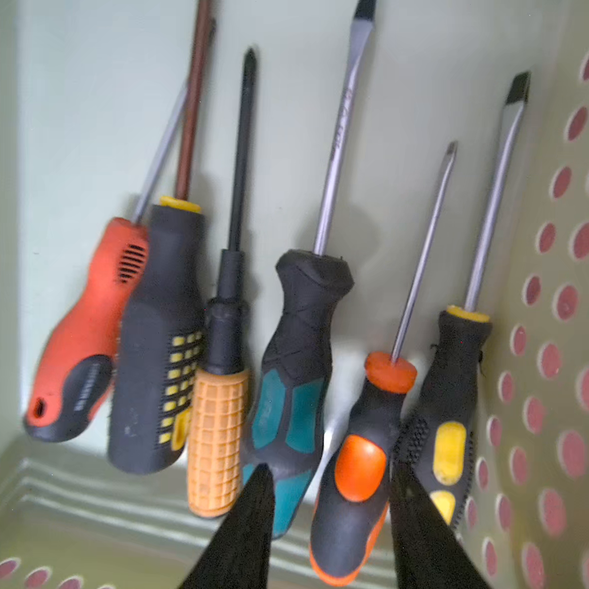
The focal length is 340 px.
| the orange-and-black screwdriver at (77, 361) range from camera | 0.123 m |
| wrist image vertical delta from the gripper axis to the orange-and-black screwdriver at (77, 361) | up by 0.012 m |
| left or right from the gripper to the orange-and-black screwdriver at (77, 361) | left |
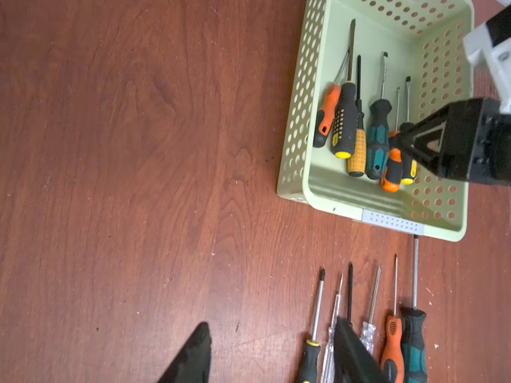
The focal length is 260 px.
| the light green bin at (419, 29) range from camera | 0.383 m |
| wrist image vertical delta from the gripper axis to the orange-handled screwdriver at (324, 116) | up by 0.012 m |
| left or right from the gripper to the light green bin | right |
